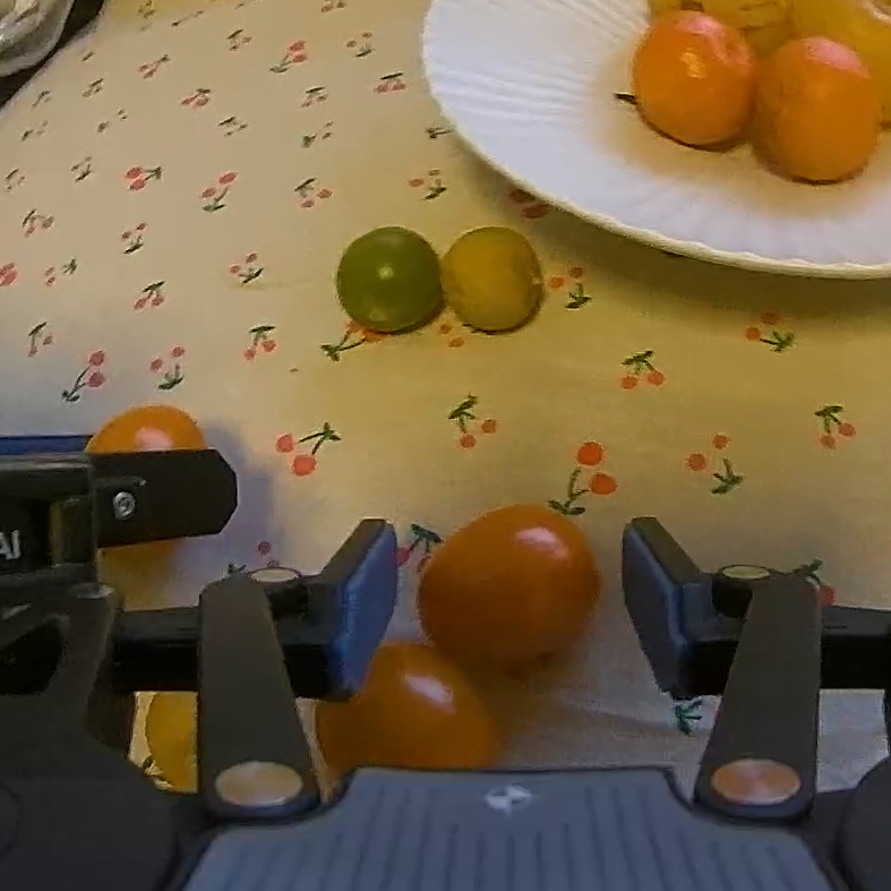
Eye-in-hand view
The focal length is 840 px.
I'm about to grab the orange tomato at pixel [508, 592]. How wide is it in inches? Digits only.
1.4
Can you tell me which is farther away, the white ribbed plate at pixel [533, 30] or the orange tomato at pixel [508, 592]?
white ribbed plate
